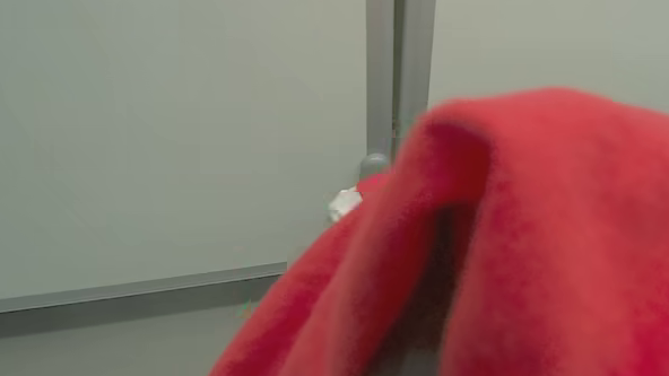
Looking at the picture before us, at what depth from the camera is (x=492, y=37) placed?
67.3 cm

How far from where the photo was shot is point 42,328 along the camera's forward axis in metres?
0.84

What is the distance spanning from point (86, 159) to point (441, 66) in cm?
42.9

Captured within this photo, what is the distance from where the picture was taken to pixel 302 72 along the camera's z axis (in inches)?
26.82

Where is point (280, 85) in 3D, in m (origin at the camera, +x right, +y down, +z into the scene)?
(-0.059, -0.122, 0.687)

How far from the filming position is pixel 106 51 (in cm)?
65.2

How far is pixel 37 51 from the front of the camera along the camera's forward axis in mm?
646

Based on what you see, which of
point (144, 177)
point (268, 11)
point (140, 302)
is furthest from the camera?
point (140, 302)

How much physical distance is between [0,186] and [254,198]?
274mm

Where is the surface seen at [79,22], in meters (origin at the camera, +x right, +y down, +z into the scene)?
(-0.254, -0.170, 0.635)

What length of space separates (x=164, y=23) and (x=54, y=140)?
186 mm

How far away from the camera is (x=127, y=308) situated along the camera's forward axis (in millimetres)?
866

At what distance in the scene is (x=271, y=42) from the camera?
66.1 cm

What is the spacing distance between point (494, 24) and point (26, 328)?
742 mm

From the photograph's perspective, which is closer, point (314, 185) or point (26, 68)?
point (26, 68)

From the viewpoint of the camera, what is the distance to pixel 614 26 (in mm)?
674

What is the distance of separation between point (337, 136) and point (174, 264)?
281 millimetres

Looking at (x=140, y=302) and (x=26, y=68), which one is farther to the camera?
(x=140, y=302)

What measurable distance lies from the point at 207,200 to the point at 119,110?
14.7cm

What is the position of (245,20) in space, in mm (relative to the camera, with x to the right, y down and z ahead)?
(-93, -184, 646)

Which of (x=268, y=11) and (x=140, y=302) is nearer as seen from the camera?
(x=268, y=11)

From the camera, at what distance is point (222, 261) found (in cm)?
80.7

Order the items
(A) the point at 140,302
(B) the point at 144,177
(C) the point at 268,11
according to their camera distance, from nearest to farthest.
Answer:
(C) the point at 268,11, (B) the point at 144,177, (A) the point at 140,302
